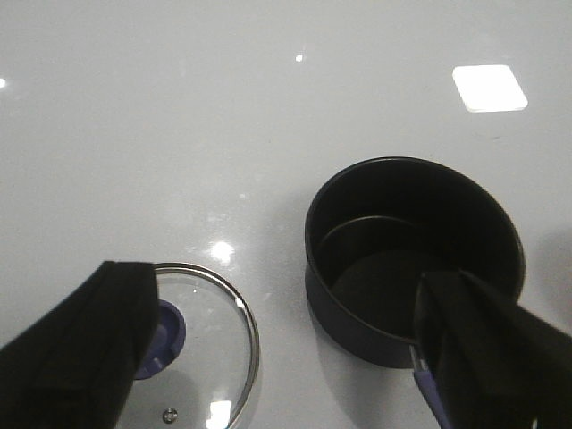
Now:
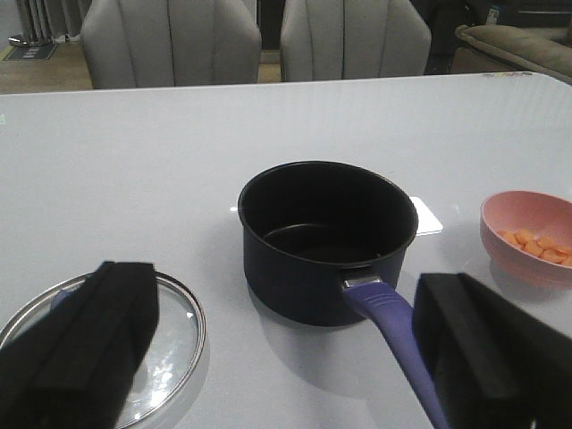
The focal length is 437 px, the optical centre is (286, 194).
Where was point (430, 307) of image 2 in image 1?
on the gripper
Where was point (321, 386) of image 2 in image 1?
out of view
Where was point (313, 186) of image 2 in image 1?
[395, 181]
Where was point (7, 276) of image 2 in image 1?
[64, 250]
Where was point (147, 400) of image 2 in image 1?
[197, 426]
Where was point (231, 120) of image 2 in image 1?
[306, 36]
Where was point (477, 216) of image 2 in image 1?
out of view
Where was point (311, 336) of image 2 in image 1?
[369, 371]
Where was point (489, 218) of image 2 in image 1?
out of view
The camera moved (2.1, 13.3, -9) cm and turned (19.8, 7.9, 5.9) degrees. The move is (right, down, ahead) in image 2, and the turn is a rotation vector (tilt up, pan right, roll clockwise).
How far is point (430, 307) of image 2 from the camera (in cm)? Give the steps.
Match in image 1: it moves with the camera, so can't triangulate
Depth by eye ≈ 9.5 cm
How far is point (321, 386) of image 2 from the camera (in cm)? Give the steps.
Match in image 1: out of view, so can't triangulate
Depth by eye ≈ 35.7 cm
